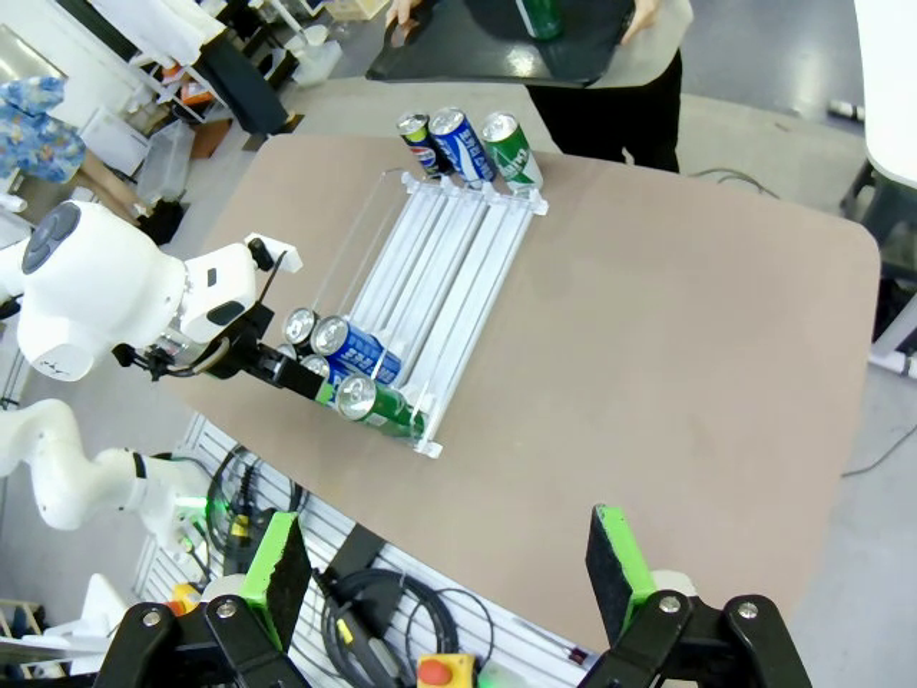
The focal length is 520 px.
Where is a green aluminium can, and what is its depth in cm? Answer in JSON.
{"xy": [374, 404], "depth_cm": 54.7}
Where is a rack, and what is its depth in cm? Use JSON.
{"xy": [431, 271], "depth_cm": 74.1}
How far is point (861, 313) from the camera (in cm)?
49.2
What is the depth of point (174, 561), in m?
0.95
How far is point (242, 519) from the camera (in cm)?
89.3
